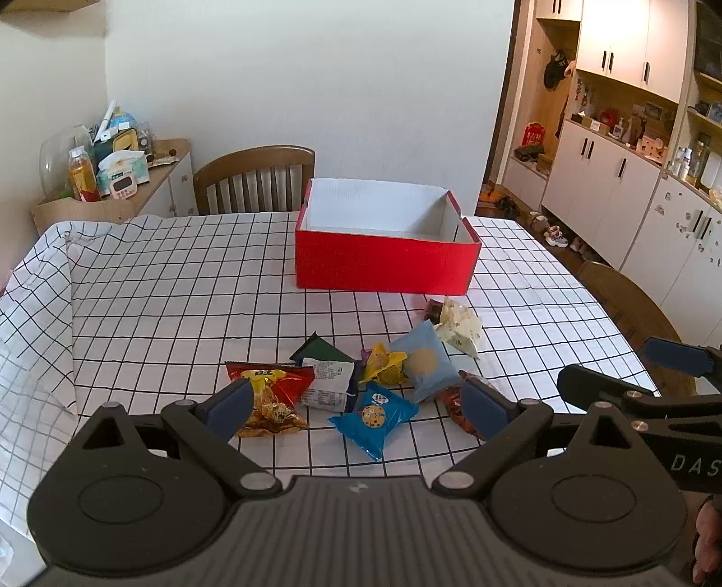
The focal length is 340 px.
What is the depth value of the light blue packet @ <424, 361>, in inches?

approximately 15.1 inches

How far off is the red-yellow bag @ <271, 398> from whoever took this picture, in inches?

approximately 12.6 inches

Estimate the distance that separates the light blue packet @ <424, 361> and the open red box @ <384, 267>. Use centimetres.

approximately 17.5 centimetres

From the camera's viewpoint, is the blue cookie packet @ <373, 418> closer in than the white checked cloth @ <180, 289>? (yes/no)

yes

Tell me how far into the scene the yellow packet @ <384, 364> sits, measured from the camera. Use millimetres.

approximately 382 millimetres

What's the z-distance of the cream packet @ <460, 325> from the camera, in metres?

approximately 0.438 metres

